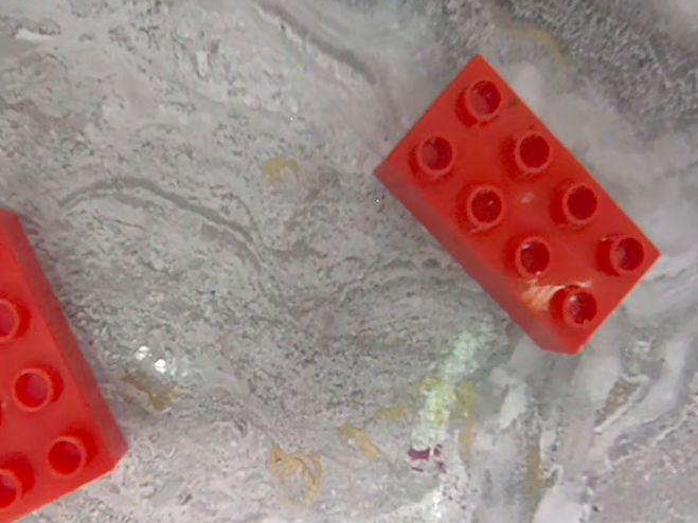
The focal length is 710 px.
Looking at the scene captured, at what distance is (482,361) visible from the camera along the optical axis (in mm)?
192

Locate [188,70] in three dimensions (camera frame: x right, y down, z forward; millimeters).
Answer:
(-41, -44, 184)

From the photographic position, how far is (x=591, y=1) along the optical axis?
20.0 cm

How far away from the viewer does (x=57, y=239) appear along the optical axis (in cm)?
17.8

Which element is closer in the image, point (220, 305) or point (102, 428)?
point (102, 428)

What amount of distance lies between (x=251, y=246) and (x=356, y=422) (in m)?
0.051

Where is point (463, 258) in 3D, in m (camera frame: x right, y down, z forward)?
(0.028, 0.000, 0.182)

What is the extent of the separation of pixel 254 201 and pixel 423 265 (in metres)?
0.047

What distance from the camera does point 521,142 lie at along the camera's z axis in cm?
17.5

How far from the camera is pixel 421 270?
191 mm

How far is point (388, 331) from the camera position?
0.189m

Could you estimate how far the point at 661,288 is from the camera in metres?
0.200

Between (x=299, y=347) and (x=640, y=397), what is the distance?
9.4cm

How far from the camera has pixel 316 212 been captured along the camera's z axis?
0.616 ft

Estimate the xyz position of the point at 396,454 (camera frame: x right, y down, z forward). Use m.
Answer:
(0.012, 0.049, 0.188)

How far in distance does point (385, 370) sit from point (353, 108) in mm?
63

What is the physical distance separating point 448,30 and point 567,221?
0.057 meters

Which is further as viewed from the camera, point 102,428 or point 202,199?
point 202,199

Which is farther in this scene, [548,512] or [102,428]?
[548,512]

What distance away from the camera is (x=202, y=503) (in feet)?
0.590
